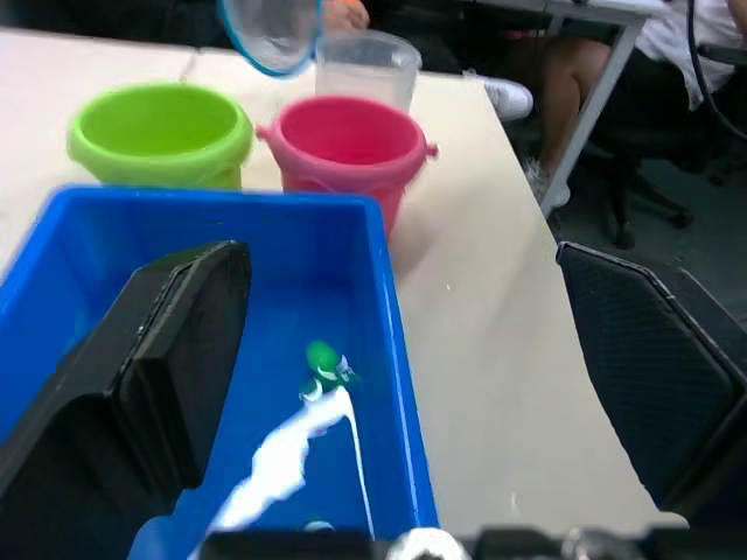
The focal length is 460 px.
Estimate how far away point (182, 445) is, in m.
0.07
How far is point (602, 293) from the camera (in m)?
0.08
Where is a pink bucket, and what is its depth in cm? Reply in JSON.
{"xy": [333, 145], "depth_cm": 35.9}
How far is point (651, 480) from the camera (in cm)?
7.0
